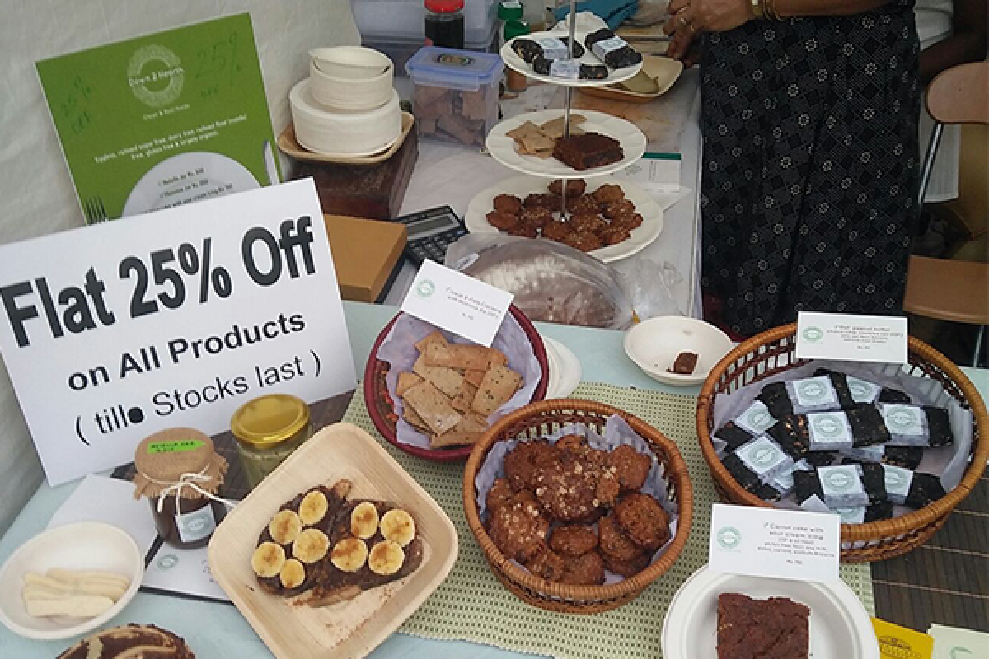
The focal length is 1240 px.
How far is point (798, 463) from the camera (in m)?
1.206
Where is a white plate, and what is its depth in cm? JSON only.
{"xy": [592, 185], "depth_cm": 193.8}
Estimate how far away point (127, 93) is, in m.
1.286
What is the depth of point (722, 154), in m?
2.092
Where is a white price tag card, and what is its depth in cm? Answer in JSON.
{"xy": [775, 542], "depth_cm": 110.2}
